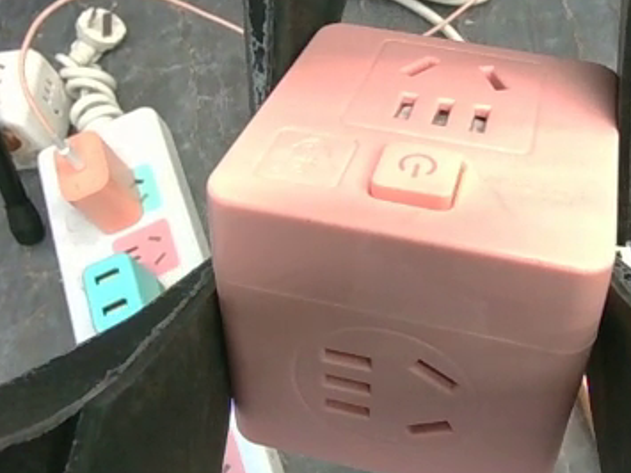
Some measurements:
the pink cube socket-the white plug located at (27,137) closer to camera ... The pink cube socket.
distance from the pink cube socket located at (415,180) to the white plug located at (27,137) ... 442 mm.
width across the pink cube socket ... 55 mm.
